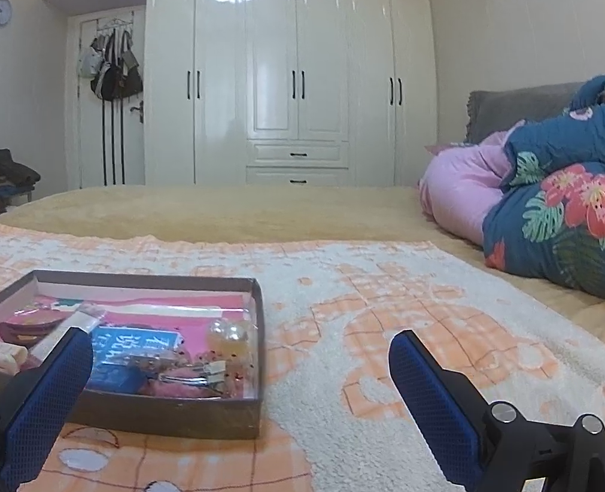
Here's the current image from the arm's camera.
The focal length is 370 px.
Which of these is closer to the viewer: pixel (x=155, y=479) or pixel (x=245, y=257)? Tell me briefly. Answer: Pixel (x=155, y=479) is nearer.
Give the depth of pixel (x=479, y=79) relative to the camera. Answer in m. Tell me briefly. Answer: About 2.14m.
Tell me how far it is between pixel (x=245, y=257) and pixel (x=479, y=79). Answer in m. Tell me briefly. Answer: It comes to 2.33m.
Give me the range from the camera to pixel (x=363, y=485). Answer in m. Tell me briefly. Answer: Around 0.19m.
